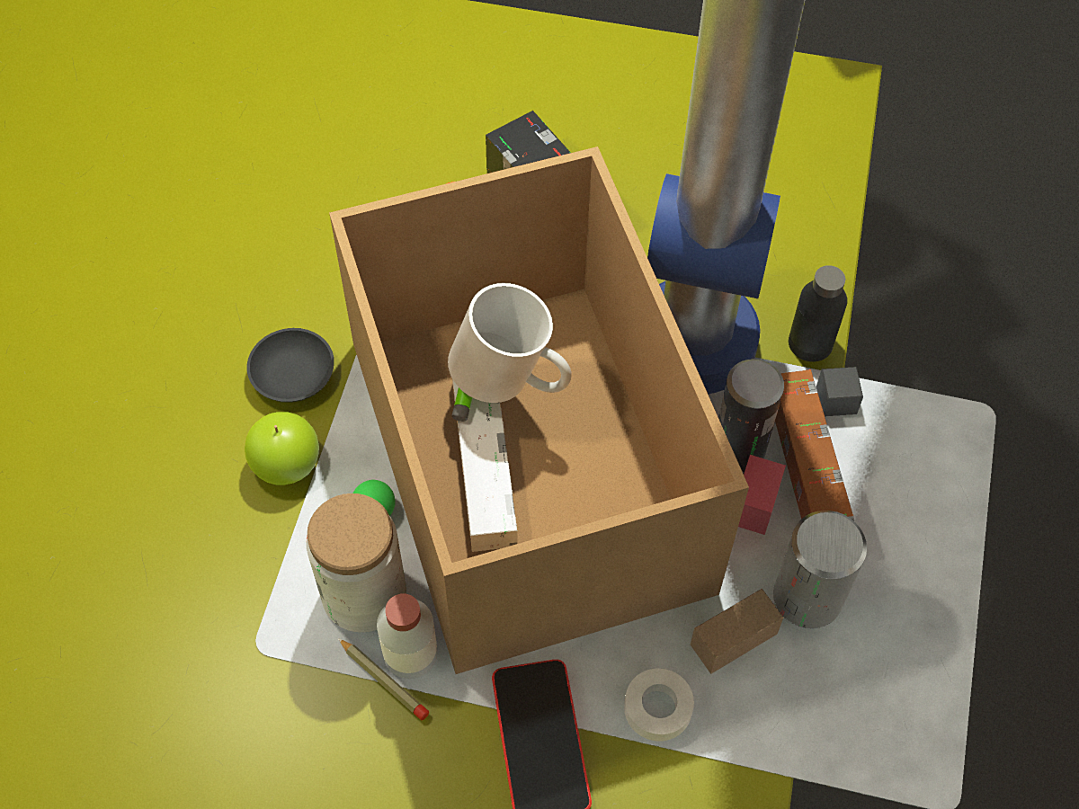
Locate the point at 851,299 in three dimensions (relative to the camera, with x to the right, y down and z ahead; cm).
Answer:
(33.2, -11.2, 159.0)

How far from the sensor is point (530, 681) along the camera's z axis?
1.360m

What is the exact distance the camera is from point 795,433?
1460mm

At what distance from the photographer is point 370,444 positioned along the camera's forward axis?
1.495 m

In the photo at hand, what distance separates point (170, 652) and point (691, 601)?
487 millimetres

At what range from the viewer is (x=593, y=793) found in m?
1.318

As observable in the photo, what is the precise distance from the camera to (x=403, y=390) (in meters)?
1.524

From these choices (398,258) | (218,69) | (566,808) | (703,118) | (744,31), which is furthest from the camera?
(218,69)

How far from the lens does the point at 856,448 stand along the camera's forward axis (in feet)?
4.908

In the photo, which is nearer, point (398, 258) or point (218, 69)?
point (398, 258)

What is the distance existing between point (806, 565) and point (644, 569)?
5.54 inches

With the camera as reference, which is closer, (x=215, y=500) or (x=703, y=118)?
(x=703, y=118)

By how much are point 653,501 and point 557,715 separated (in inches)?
9.39

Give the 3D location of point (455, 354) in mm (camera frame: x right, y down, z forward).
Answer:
(-80, -48, 1424)

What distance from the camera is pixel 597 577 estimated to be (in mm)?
1284

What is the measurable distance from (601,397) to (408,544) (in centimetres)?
25.1

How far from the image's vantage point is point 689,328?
4.829ft
